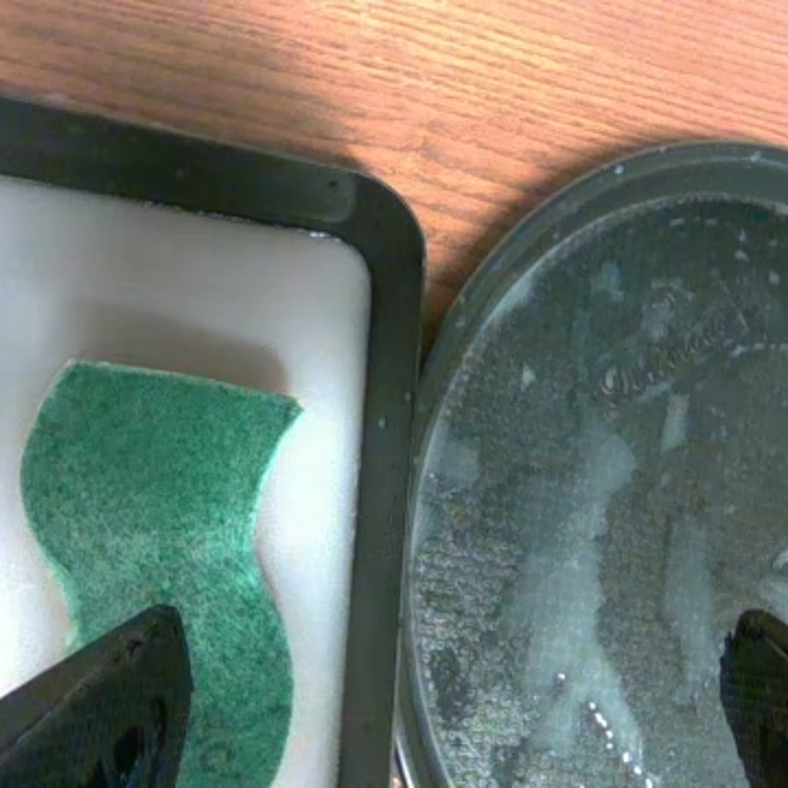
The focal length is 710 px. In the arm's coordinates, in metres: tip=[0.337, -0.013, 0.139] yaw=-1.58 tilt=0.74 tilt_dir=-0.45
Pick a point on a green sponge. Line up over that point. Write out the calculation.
Green sponge: at (154, 441)
Going straight down, the gripper lands at: (290, 583)
Error right in the image ≈ -0.042 m
Error up in the image ≈ 0.039 m
Image right, in the arm's axes = (cos(yaw), sin(yaw)) = (cos(-1.58), sin(-1.58)) = (-0.009, -1.000)
Image up, in the arm's axes = (-sin(yaw), cos(yaw)) = (1.000, -0.009)
Move = error right · image right + error up · image up = -0.042 · (-0.009, -1.000) + 0.039 · (1.000, -0.009) = (0.039, 0.042) m
New position = tip + move = (0.337, -0.013) + (0.039, 0.042) = (0.376, 0.029) m
Length of the move = √(0.039² + 0.042²) = 0.057 m
Lined up before moving (within 0.02 m)? 0.057 ≥ 0.02, so no
